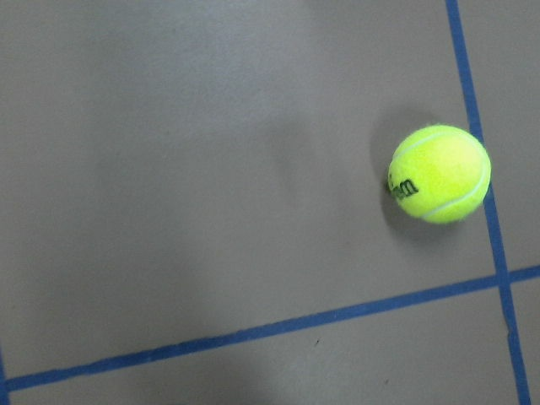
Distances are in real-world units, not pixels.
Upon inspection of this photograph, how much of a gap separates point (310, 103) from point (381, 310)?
0.177m

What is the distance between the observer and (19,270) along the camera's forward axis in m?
0.299

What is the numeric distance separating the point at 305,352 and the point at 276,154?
15.9 cm

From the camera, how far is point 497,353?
1.047 feet

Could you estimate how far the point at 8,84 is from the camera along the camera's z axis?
0.300m

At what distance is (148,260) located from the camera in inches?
11.99

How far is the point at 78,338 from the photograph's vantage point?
301 millimetres

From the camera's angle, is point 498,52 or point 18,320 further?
point 498,52

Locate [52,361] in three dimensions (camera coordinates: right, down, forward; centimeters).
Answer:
(-16.8, 12.4, 29.9)

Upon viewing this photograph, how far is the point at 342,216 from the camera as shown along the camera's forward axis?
313 millimetres

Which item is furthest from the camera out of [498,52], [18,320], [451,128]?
[498,52]

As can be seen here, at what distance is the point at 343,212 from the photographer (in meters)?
0.313

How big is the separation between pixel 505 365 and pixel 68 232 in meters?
0.367

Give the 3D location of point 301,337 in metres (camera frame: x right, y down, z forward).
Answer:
(0.024, 0.109, 0.310)

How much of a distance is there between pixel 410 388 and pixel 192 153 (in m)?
0.257

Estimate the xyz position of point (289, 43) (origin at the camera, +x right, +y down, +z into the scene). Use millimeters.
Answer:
(15, -126, 312)

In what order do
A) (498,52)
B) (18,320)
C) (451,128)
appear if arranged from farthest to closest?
(498,52) > (18,320) > (451,128)

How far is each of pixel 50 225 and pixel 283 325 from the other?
198mm

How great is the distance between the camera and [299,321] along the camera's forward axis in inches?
12.22

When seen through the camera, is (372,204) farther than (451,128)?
Yes

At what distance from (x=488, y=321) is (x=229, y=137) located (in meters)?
0.259

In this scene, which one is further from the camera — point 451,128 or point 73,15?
point 73,15

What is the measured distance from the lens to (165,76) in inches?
12.07
